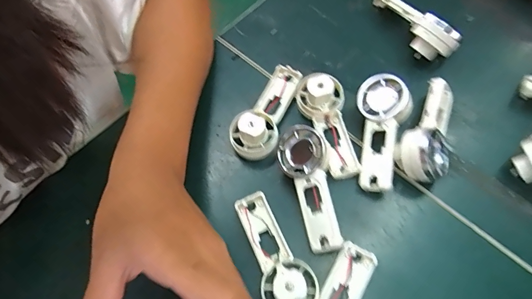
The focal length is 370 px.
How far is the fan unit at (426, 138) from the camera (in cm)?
30.0
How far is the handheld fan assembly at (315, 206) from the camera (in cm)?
28.9
